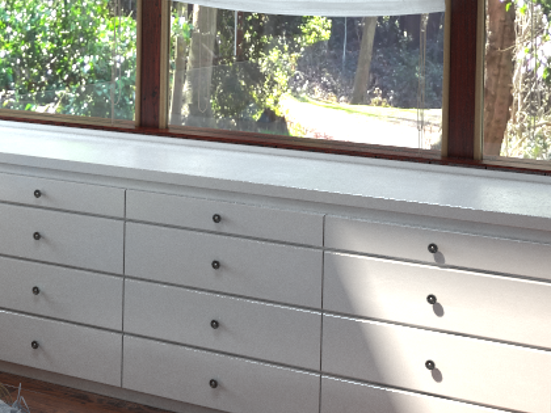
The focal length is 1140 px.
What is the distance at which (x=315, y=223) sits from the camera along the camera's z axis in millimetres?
3990

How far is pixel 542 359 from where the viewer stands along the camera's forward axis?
12.4 ft

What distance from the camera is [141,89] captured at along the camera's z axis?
4988 millimetres

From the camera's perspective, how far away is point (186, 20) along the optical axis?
15.9 ft

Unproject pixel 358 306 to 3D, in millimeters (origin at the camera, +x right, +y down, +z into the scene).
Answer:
(269, 318, 3982)

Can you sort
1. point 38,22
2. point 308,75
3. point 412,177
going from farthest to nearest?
point 38,22 → point 308,75 → point 412,177

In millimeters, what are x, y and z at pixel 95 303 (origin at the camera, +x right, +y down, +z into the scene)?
(-681, 361, 4406)

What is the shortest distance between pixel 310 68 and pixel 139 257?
41.3 inches

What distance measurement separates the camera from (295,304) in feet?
13.4

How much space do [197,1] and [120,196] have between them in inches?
37.3

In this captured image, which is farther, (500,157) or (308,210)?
(500,157)

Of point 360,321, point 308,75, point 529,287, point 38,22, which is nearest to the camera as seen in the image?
point 529,287

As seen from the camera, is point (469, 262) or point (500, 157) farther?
point (500, 157)

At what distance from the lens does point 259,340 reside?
13.6ft

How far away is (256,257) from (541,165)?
1.12 metres

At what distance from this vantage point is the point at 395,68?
452cm

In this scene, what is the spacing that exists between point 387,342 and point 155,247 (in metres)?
0.90

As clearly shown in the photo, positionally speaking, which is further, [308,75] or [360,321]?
[308,75]

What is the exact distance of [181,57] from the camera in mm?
4884

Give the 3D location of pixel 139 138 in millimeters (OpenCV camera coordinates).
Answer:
(-577, -286, 4892)

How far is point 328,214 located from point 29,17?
197 centimetres

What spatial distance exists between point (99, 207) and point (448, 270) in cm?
131

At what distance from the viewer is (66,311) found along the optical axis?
4.47m
